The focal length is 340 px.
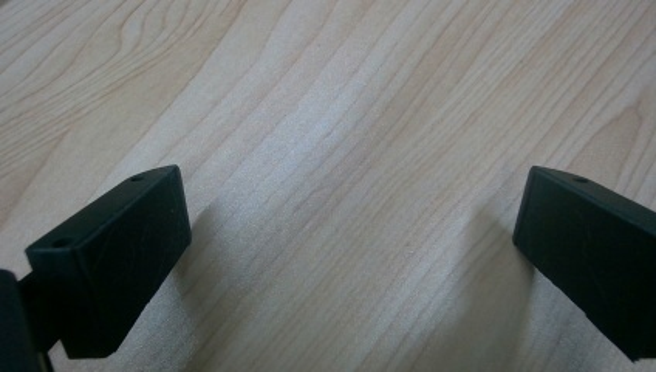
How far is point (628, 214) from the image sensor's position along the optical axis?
5.9 cm

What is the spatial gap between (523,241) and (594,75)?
7.5 centimetres

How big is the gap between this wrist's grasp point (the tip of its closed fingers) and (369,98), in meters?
0.037

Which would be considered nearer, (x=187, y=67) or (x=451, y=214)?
(x=451, y=214)

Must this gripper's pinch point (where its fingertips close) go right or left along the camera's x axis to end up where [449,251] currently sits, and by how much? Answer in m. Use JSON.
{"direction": "right", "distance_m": 0.024}

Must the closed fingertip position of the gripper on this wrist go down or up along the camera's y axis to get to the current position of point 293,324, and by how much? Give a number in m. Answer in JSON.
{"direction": "down", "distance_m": 0.028}

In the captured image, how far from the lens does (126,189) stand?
0.070m

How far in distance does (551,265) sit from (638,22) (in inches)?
4.70

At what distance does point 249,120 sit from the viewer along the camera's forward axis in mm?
110

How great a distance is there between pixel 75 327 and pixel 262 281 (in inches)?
1.69

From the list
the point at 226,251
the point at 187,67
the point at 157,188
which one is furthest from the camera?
the point at 187,67

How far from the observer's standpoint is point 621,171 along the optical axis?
0.104 m

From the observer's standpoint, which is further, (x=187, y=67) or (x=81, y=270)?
(x=187, y=67)

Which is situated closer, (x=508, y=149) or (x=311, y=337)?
(x=311, y=337)

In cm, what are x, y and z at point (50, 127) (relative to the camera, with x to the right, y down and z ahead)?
(-9.1, -1.9, 10.9)

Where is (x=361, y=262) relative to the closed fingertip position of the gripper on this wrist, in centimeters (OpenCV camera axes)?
(0.0, 1.4, -2.1)

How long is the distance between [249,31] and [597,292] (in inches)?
5.05

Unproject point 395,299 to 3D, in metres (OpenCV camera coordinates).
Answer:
(0.018, 0.030, 0.089)

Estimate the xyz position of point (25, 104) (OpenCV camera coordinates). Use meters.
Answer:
(-0.102, -0.027, 0.112)

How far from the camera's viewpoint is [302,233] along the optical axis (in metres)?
0.096

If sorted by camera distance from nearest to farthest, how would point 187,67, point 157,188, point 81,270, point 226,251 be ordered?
point 81,270 < point 157,188 < point 226,251 < point 187,67

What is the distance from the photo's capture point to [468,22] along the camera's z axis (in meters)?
0.128

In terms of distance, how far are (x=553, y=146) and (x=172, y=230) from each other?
115mm

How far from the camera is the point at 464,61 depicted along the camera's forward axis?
0.394 feet

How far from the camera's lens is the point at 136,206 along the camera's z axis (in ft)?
0.217

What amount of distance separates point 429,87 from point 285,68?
0.051 meters

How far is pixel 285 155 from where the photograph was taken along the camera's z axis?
105 millimetres
